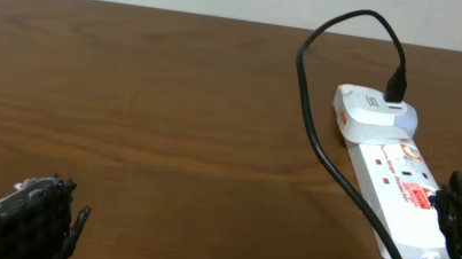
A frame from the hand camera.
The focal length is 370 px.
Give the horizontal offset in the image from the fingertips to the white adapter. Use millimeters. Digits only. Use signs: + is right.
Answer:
116
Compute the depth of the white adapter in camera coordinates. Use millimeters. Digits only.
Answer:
335
